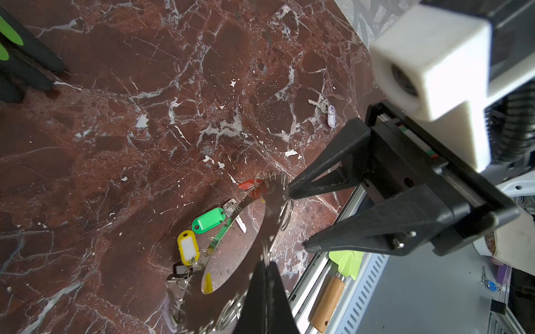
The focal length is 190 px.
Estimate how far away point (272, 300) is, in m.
0.069
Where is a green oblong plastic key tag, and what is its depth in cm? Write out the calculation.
Pixel: (212, 218)
Opposite edges: (192, 229), (222, 213)
Size in pixels = √((222 − 192)² + (229 − 213)²) = 34 px
Actual size ≈ 4.8 cm
Depth = focal length × actual size ÷ size in pixels = 190 × 4.8 ÷ 34 = 26.8 cm
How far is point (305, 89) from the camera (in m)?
0.402
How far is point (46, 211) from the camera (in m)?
0.212
